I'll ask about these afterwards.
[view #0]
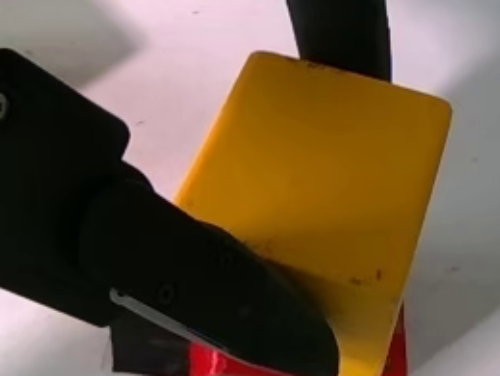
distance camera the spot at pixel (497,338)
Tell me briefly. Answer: About 26.0 cm.
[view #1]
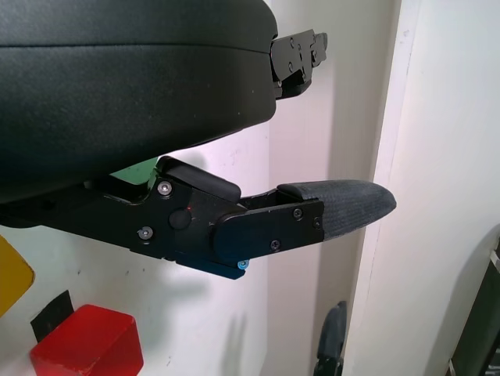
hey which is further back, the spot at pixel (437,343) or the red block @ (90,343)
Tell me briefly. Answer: It would be the spot at pixel (437,343).
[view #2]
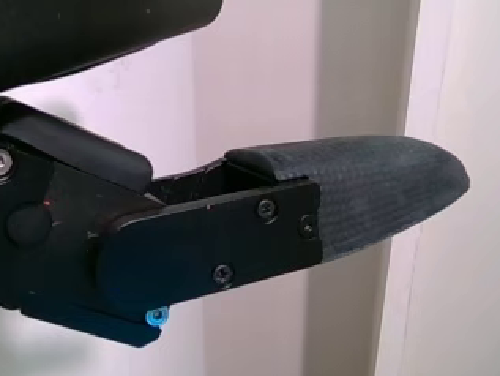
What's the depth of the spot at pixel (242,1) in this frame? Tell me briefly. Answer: Maybe 61.7 cm.
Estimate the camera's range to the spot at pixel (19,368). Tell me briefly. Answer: About 37.3 cm.
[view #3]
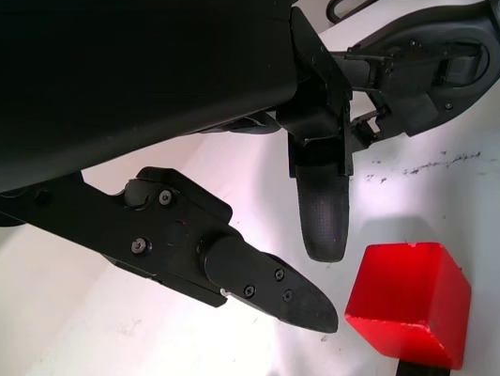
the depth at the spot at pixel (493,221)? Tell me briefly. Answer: I'd estimate 23.0 cm.
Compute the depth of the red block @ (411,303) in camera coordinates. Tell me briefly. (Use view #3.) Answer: Its depth is about 17.6 cm.
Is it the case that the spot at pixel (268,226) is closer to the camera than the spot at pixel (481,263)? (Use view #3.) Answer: No.
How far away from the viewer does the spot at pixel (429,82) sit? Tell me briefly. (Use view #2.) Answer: It's about 58.5 cm away.
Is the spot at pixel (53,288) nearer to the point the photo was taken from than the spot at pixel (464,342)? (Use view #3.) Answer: No.
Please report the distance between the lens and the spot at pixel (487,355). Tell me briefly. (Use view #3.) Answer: 18.7 cm or so.
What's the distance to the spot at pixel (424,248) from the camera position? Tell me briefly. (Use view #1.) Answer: That's 66.3 cm.
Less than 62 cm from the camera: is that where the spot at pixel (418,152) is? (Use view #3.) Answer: Yes.
